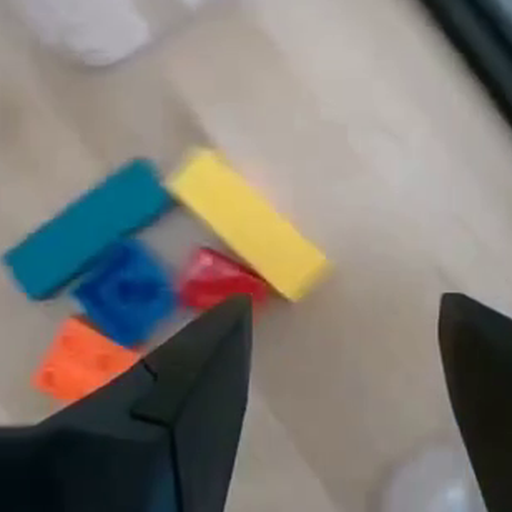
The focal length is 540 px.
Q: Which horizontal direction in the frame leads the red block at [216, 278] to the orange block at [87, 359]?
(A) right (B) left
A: (B)
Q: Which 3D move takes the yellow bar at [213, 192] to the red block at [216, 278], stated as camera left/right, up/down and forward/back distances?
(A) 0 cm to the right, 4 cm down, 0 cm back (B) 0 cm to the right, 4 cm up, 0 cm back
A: (A)
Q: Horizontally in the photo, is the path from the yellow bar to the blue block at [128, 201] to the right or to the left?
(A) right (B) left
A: (B)
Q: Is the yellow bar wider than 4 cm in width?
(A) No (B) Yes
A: (A)
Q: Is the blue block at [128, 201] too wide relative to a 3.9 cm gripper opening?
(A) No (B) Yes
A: (A)
